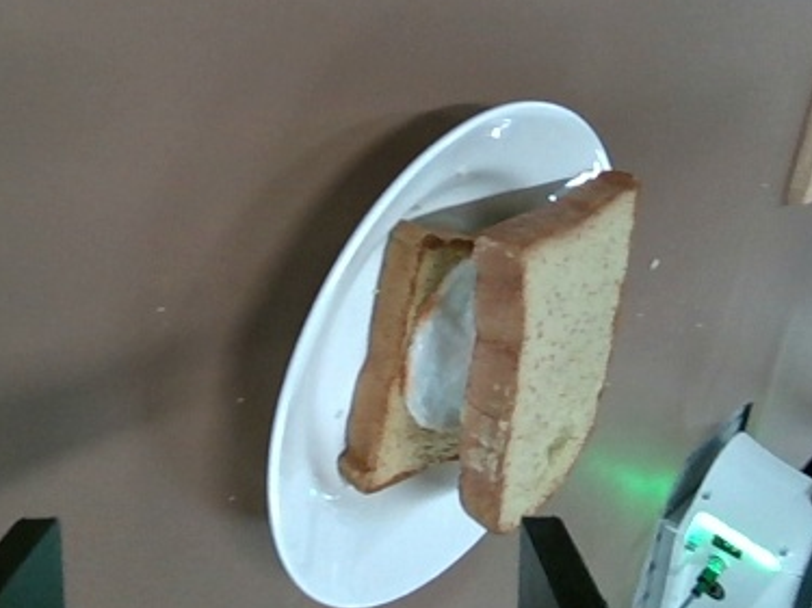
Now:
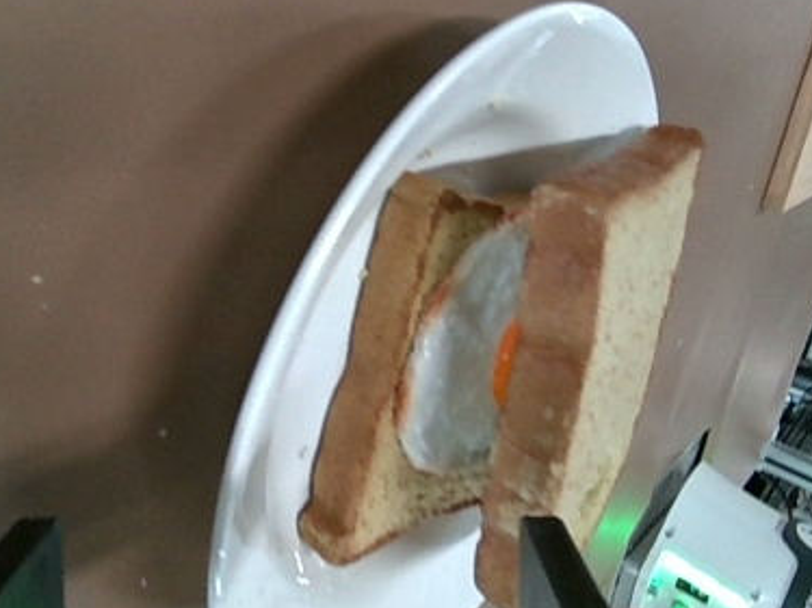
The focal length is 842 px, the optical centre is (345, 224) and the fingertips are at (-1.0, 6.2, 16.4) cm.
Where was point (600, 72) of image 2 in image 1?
[554, 140]
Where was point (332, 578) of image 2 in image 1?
[363, 502]
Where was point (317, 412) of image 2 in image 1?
[347, 387]
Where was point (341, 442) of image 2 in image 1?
[364, 408]
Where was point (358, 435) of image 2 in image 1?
[375, 403]
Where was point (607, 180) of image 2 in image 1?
[528, 230]
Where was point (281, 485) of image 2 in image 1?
[323, 436]
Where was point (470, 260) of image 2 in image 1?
[450, 281]
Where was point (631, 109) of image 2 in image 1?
[584, 159]
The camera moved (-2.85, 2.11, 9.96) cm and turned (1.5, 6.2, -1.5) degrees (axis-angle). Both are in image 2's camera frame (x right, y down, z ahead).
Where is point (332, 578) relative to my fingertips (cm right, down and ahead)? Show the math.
Match in image 1: (363, 502)
Lens distortion: small
Without the rotation = (363, 502) rotated by (-1.5, -6.2, 1.5) degrees = (264, 527)
Parallax in x = 264 − 332 = -68 px
Pixels from centre = 264 − 345 = -81 px
Depth = (focal length × move right − pixels from centre × move ahead) / parallax = (842 × (-2.85) − (-81) × 9.96) / (-68) = (-2399.7 − (-806.76)) / (-68) = -1592.94 / (-68) = 23.4 cm
Right of the camera = (x − centre x) × depth / focal length = (332 − 345) × 23.4 / 842 = -0.4 cm
Down from the camera = (y − centre y) × depth / focal length = (578 − 224) × 23.4 / 842 = 9.8 cm
From the fingertips = (right, down, depth) − fingertips = (-0.4, 9.8, 23.4) − (-1.0, 6.2, 16.4) = (0.6, 3.6, 7.0) cm
Between the fingers? no
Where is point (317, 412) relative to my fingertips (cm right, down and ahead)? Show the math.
Match in image 1: (347, 387)
Lens distortion: small
Without the rotation = (347, 387) rotated by (-1.5, -6.2, 1.5) degrees = (251, 410)
Parallax in x = 251 − 317 = -66 px
Pixels from centre = 251 − 345 = -94 px
Depth = (focal length × move right − pixels from centre × move ahead) / parallax = (842 × (-2.85) − (-94) × 9.96) / (-66) = (-2399.7 − (-936.24)) / (-66) = -1463.46 / (-66) = 22.2 cm
Right of the camera = (x − centre x) × depth / focal length = (317 − 345) × 22.2 / 842 = -0.7 cm
Down from the camera = (y − centre y) × depth / focal length = (412 − 224) × 22.2 / 842 = 5.0 cm
From the fingertips = (right, down, depth) − fingertips = (-0.7, 5.0, 22.2) − (-1.0, 6.2, 16.4) = (0.3, -1.2, 5.8) cm
Between the fingers? no
